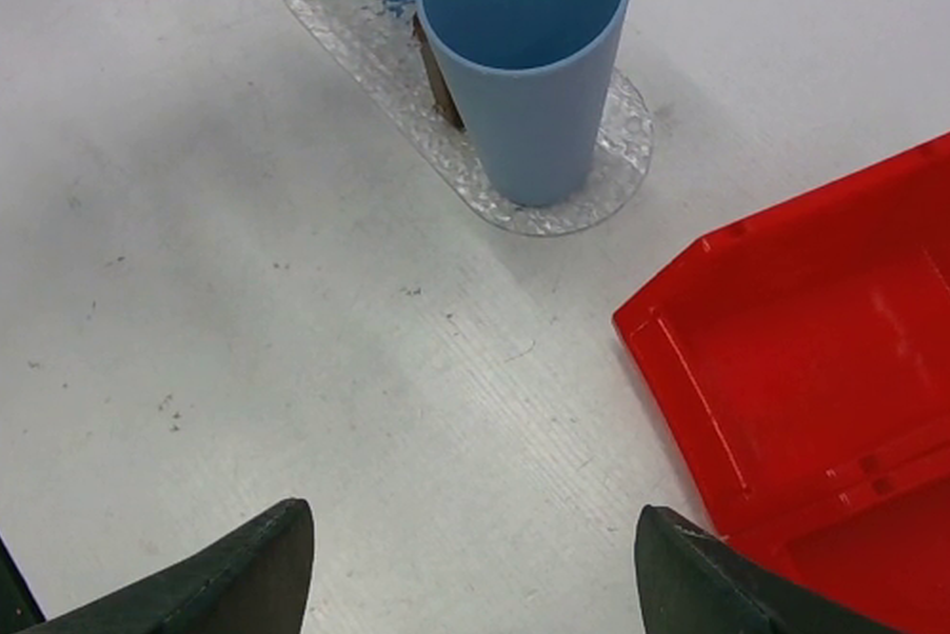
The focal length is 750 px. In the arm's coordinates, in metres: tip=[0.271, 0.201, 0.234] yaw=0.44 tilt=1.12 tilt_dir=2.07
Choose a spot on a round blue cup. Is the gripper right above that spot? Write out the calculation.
Round blue cup: at (524, 42)
Where the gripper would land: (528, 582)
Error right in the picture ≈ 0.005 m
Error up in the picture ≈ 0.263 m
Picture right, in the arm's axes = (cos(yaw), sin(yaw)) = (cos(0.44), sin(0.44)) = (0.905, 0.426)
Picture up, in the arm's axes = (-sin(yaw), cos(yaw)) = (-0.426, 0.905)
Move = error right × picture right + error up × picture up = 0.005 × (0.905, 0.426) + 0.263 × (-0.426, 0.905) = (-0.108, 0.240) m
Goal = tip + move = (0.271, 0.201) + (-0.108, 0.240) = (0.163, 0.441) m
Distance to move = √((-0.108)² + 0.240²) = 0.263 m
Lined up (within 0.02 m)? 0.263 ≥ 0.02, so no
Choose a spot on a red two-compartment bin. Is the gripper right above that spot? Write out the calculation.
Red two-compartment bin: at (867, 356)
Where the gripper would land: (528, 582)
Error right in the picture ≈ 0.174 m
Error up in the picture ≈ 0.112 m
Picture right, in the arm's axes = (cos(yaw), sin(yaw)) = (cos(0.44), sin(0.44)) = (0.905, 0.426)
Picture up, in the arm's axes = (-sin(yaw), cos(yaw)) = (-0.426, 0.905)
Move = error right × picture right + error up × picture up = 0.174 × (0.905, 0.426) + 0.112 × (-0.426, 0.905) = (0.110, 0.175) m
Goal = tip + move = (0.271, 0.201) + (0.110, 0.175) = (0.381, 0.376) m
Distance to move = √(0.110² + 0.175²) = 0.207 m
Lined up (within 0.02 m)? 0.207 ≥ 0.02, so no
